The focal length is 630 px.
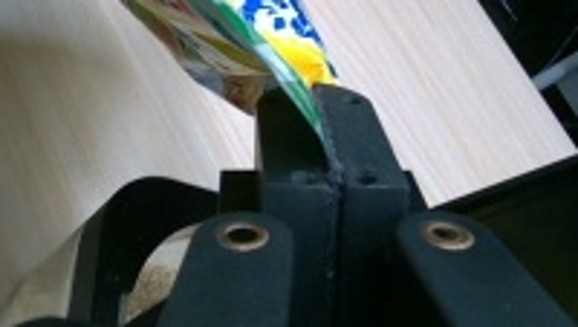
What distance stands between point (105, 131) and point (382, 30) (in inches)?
9.73

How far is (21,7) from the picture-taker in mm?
251

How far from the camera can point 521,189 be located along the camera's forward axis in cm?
17.0

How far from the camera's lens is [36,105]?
0.777ft

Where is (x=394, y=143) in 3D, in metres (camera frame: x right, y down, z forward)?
(0.063, -0.013, 0.385)

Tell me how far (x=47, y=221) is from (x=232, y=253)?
171 millimetres

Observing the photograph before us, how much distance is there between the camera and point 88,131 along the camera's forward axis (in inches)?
9.72

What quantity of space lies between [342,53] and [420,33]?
0.110 metres

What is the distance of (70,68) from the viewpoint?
0.255 m

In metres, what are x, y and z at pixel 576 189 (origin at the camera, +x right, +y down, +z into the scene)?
(0.071, 0.006, 0.161)

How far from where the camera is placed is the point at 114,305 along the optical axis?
124 millimetres

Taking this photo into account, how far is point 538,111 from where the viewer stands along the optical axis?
55.1 cm

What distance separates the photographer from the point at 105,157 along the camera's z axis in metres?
0.247

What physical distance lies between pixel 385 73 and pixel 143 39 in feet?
0.602

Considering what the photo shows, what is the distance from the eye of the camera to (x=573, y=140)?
1725 mm

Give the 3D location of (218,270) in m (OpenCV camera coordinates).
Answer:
(-0.007, 0.011, 0.066)
